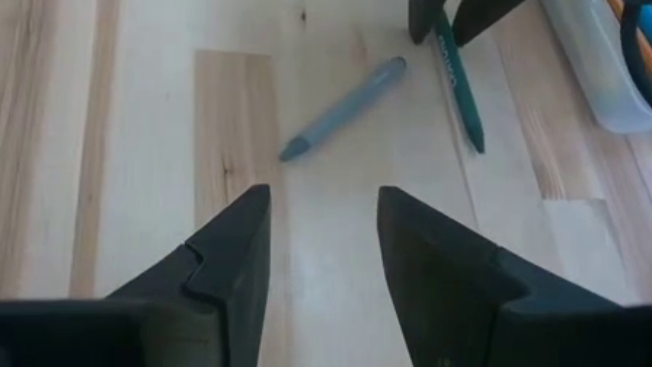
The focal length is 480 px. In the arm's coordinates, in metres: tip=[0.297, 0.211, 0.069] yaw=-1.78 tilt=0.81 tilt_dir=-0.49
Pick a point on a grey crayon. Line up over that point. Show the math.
Grey crayon: pixel (387, 75)
Where the gripper would land: (245, 255)
Error right in the image ~ 0.073 m
Error up in the image ~ 0.094 m
Image right, in the arm's axes = (cos(yaw), sin(yaw)) = (cos(-1.78), sin(-1.78)) = (-0.208, -0.978)
Image up, in the arm's axes = (-sin(yaw), cos(yaw)) = (0.978, -0.208)
Move = error right * image right + error up * image up = 0.073 * (-0.208, -0.978) + 0.094 * (0.978, -0.208) = (0.077, -0.091) m
Target = tip + move = (0.297, 0.211) + (0.077, -0.091) = (0.374, 0.120) m
Distance to move = sqrt(0.077**2 + (-0.091)**2) = 0.119 m
Lined up before the move (within 0.02 m)? 0.119 >= 0.02, so no
